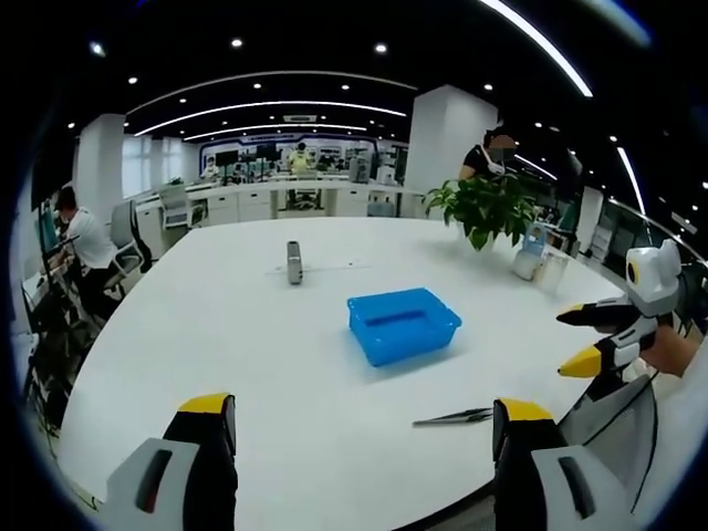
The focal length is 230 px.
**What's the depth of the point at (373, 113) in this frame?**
4461 mm

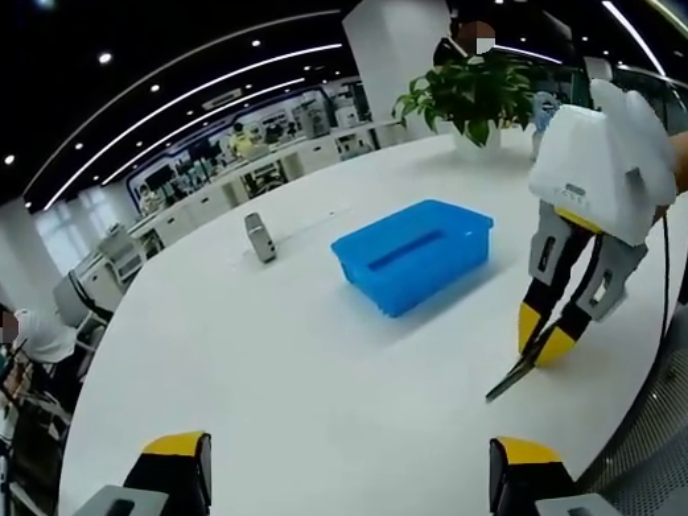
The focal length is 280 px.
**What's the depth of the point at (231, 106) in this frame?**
4520 mm

